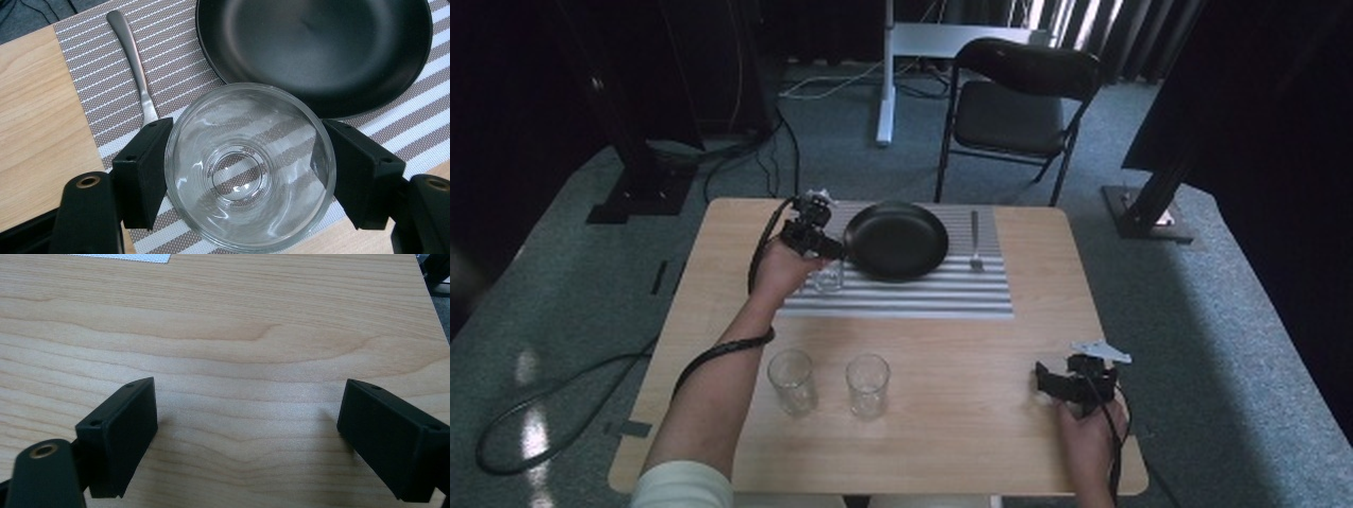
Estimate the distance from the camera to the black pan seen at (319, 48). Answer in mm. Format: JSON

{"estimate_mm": 218}

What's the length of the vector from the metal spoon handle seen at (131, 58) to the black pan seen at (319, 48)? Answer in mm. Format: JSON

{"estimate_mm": 183}

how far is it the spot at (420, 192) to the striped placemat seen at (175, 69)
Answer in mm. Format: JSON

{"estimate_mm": 207}

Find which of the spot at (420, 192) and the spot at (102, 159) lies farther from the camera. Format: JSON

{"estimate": "spot at (102, 159)"}

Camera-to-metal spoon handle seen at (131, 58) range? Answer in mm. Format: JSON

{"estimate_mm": 227}

